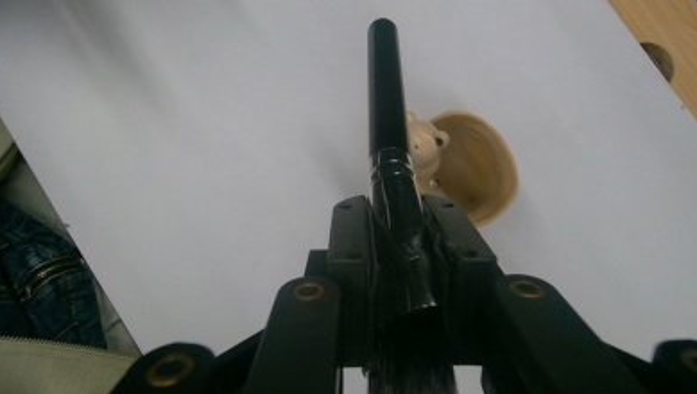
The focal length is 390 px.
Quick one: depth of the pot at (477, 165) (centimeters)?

It's about 30.3 cm away.

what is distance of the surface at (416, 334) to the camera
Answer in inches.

About 2.9 in from the camera.

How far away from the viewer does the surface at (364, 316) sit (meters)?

Maybe 0.076 m.

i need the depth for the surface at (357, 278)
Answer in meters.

Maybe 0.076 m.

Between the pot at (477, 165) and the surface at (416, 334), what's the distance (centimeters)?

About 25.0 cm apart.

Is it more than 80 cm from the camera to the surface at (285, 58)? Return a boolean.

false

